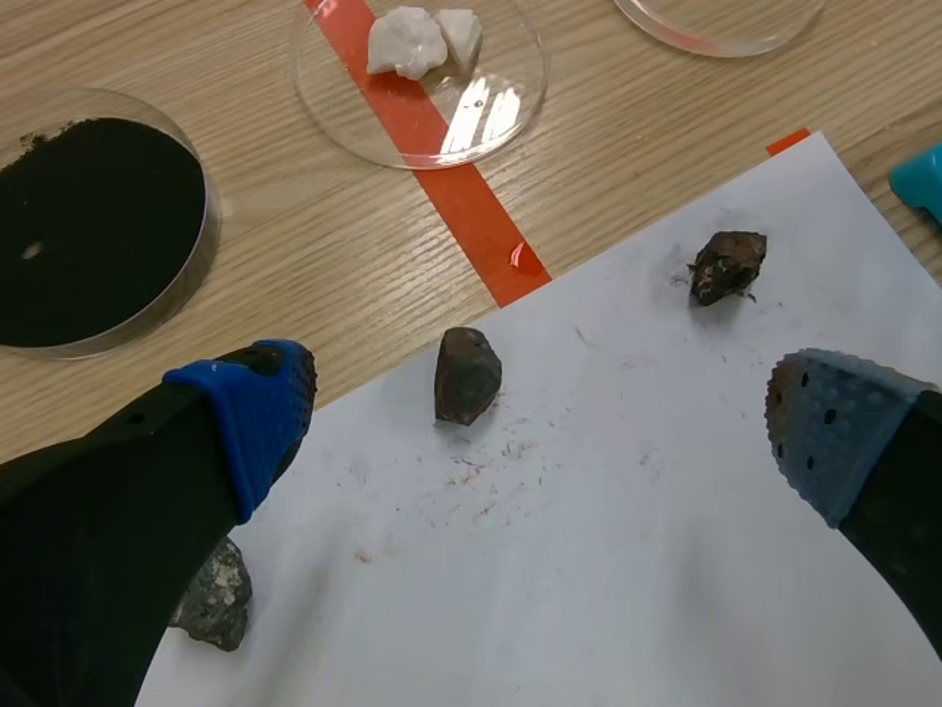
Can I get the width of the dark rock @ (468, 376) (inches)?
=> 0.7in
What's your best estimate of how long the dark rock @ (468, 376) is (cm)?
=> 2.8cm
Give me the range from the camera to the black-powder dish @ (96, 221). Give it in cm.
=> 18.5cm
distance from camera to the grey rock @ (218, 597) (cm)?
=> 14.3cm
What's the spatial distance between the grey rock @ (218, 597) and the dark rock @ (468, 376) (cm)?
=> 8.4cm
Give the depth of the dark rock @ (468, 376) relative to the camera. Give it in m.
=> 0.160m
